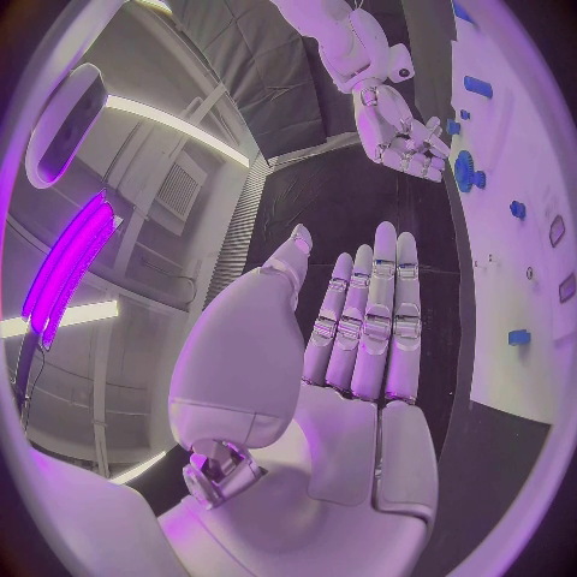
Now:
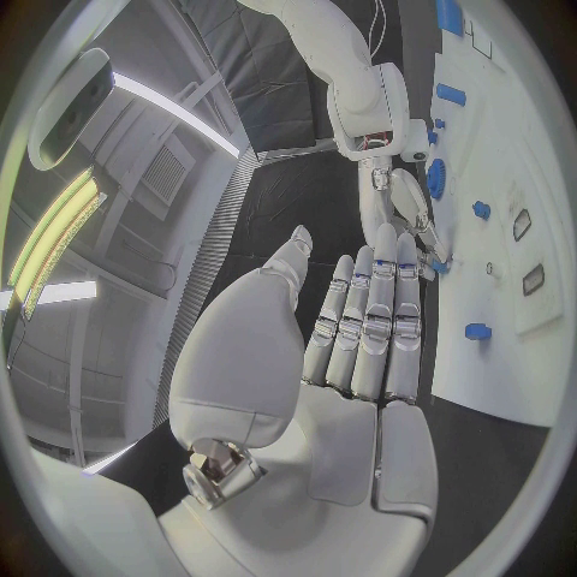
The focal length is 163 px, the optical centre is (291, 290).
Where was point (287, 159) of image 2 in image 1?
[299, 161]
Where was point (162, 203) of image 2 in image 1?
[178, 219]
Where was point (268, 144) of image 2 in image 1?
[278, 149]
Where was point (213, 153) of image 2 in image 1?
[223, 164]
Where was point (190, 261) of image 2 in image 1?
[209, 273]
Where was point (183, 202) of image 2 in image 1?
[198, 216]
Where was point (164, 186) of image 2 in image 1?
[178, 203]
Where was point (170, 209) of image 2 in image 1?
[185, 224]
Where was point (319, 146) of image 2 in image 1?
[330, 143]
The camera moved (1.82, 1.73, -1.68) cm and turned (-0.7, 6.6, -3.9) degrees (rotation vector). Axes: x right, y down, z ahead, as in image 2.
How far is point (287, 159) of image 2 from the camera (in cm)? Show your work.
In image 1: (299, 161)
Lens distortion: too large to triangulate
Estimated depth ≈ 120.3 cm
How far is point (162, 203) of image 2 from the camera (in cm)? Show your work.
In image 1: (178, 219)
Lens distortion: too large to triangulate
Estimated depth ≈ 160.9 cm
